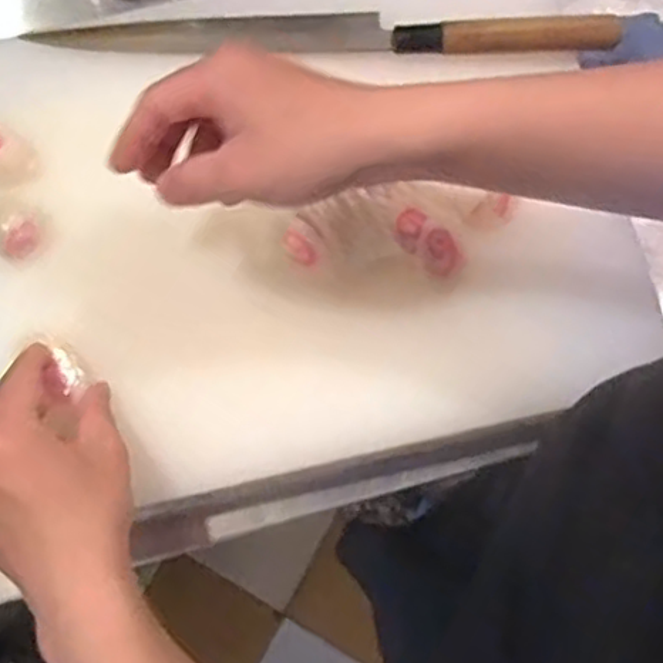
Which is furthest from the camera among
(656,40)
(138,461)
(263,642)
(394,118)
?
(263,642)

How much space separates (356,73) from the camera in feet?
1.635

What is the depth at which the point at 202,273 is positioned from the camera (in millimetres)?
477

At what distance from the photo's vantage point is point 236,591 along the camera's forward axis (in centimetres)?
123.6

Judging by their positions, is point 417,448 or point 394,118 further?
point 417,448

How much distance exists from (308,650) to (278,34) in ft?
3.210

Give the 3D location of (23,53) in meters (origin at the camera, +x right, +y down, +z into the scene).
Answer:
(-0.190, -0.171, 0.492)

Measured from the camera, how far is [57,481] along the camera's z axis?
389 millimetres

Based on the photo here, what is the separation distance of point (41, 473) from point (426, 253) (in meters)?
0.236

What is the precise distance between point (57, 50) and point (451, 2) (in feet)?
0.807

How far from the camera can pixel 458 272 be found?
48.5cm

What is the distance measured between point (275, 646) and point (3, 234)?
92.9 centimetres

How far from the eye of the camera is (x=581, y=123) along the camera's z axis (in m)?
0.344

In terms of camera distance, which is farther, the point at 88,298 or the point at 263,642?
the point at 263,642

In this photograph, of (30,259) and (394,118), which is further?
(30,259)

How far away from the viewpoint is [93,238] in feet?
1.547

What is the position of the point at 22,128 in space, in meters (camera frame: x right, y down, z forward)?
(-0.184, -0.121, 0.479)

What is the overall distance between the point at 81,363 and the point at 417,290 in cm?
19.5

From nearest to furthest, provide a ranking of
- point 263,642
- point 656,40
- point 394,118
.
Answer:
point 394,118 < point 656,40 < point 263,642

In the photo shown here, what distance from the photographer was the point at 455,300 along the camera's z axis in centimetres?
48.6

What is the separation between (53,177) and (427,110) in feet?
0.780

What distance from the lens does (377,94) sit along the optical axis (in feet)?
1.186

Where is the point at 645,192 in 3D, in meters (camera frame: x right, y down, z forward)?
(0.134, -0.060, 0.362)
